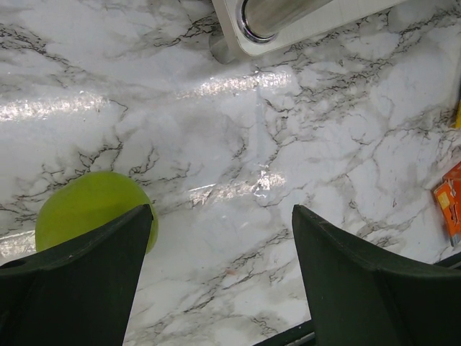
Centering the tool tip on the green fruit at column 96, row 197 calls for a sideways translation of 7.2 cm to the left.
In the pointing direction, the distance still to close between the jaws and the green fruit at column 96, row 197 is 1.4 cm.
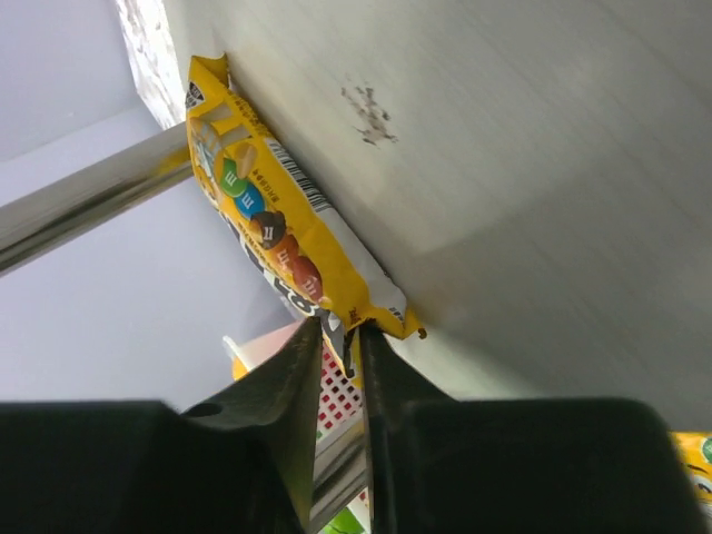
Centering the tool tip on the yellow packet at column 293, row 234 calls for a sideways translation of 1.4 cm to the left.
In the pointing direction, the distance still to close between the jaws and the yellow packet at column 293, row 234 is 1.3 cm.
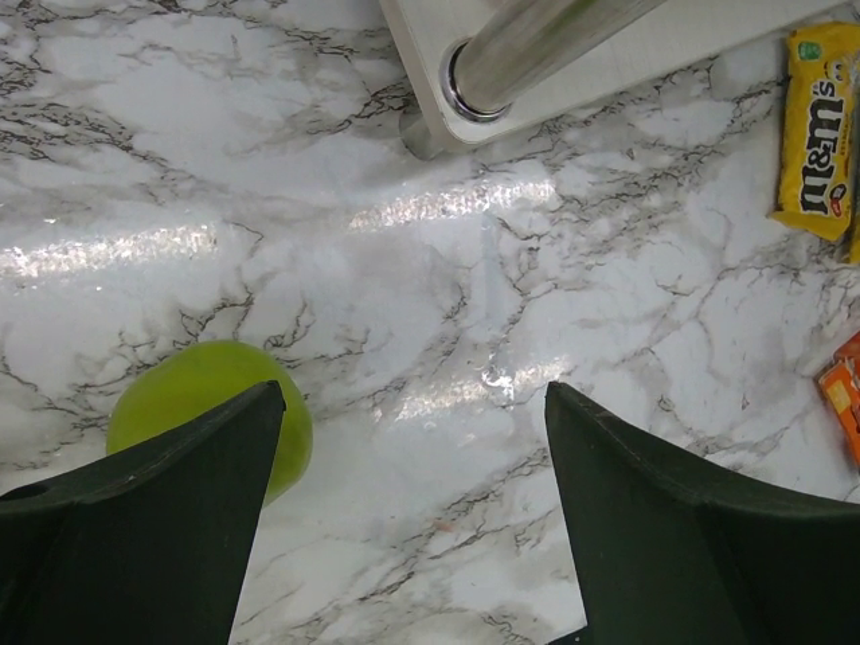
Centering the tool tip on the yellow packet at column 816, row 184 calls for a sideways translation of 25.1 cm to the right.
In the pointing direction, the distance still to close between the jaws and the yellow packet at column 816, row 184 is 20.2 cm.
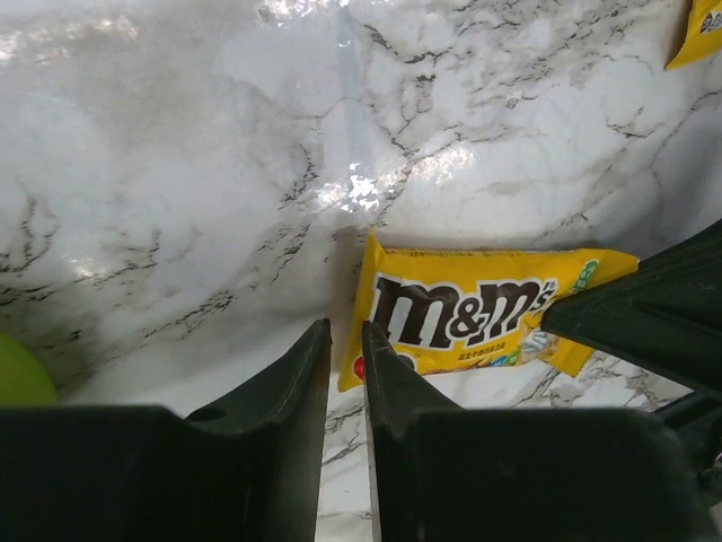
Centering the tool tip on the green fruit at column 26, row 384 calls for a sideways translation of 8.4 cm to the left.
